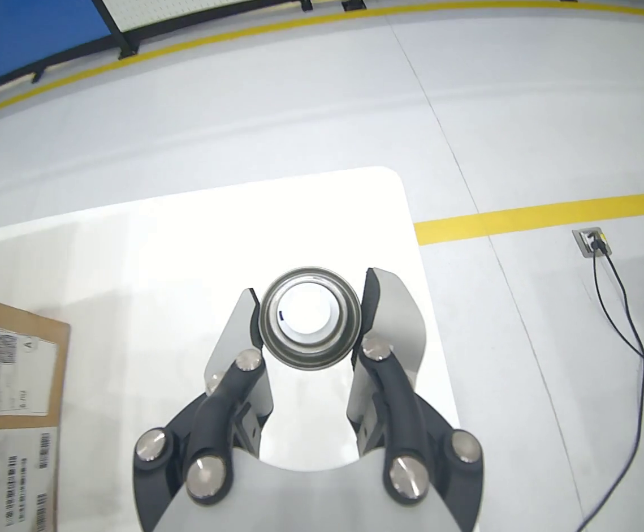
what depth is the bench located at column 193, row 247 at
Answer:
32.0 cm
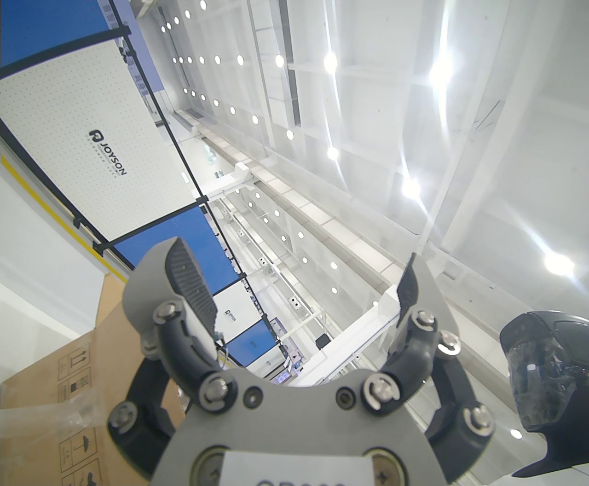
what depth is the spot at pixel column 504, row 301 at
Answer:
441.5 cm
